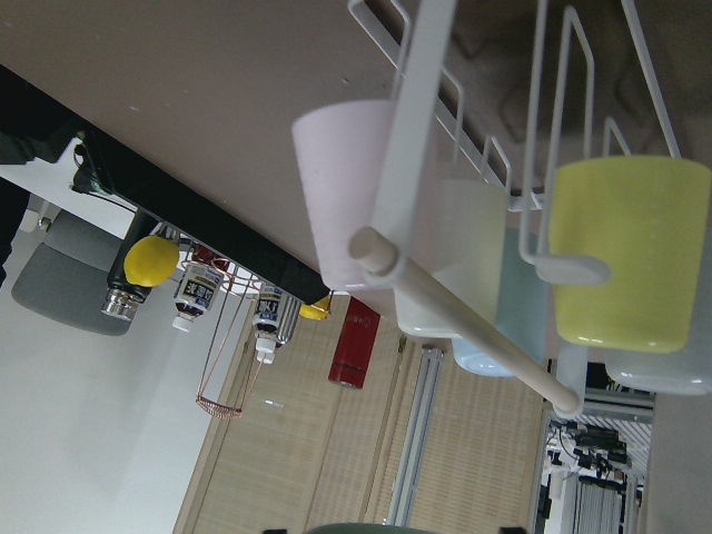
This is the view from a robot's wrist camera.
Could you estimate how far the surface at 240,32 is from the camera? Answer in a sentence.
Relative to the camera, the surface at 240,32 sits at a depth of 33.1 cm.

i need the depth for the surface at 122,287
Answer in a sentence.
Looking through the camera, the surface at 122,287 is about 81.0 cm away.

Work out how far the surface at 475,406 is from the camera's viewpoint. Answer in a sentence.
The range from the camera to the surface at 475,406 is 123.8 cm.

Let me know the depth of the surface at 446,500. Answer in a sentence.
The camera is separated from the surface at 446,500 by 119.6 cm.

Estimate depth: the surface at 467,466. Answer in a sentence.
Judging by eye, the surface at 467,466 is 119.7 cm from the camera.

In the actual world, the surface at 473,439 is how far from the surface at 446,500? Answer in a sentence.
Taking depth into account, the surface at 473,439 and the surface at 446,500 are 15.0 cm apart.

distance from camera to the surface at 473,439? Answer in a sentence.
The surface at 473,439 is at a depth of 121.3 cm.

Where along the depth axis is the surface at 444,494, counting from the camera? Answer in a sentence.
Along the camera's viewing axis, the surface at 444,494 is 120.4 cm out.

